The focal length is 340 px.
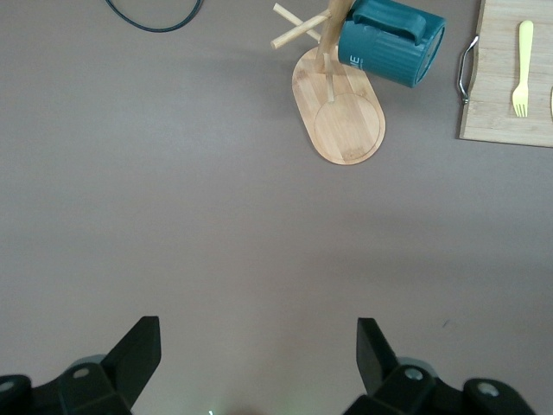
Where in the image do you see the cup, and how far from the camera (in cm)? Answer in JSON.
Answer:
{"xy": [389, 44], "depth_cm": 35.7}

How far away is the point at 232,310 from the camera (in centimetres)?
67.1

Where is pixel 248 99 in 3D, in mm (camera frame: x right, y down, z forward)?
(-57, -205, 616)

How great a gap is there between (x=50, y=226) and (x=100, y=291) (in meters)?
0.162

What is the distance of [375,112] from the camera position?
0.602m

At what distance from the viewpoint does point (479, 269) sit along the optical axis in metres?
0.643

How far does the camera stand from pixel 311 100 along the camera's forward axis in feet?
1.980

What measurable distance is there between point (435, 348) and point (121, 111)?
0.769 metres

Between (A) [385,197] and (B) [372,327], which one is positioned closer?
(B) [372,327]

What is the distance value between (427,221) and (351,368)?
1.090ft

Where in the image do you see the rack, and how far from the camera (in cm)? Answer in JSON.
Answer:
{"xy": [346, 121], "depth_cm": 60.6}

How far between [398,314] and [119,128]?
64.9 cm

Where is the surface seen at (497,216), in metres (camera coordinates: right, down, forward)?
(0.412, 0.010, 0.629)

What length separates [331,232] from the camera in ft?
2.110

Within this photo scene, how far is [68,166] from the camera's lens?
25.33 inches

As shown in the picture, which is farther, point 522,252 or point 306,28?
point 522,252

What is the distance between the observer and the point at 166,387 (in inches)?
27.50

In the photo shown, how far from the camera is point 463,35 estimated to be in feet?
1.930

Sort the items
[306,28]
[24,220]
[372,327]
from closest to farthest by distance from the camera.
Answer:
[372,327] → [306,28] → [24,220]
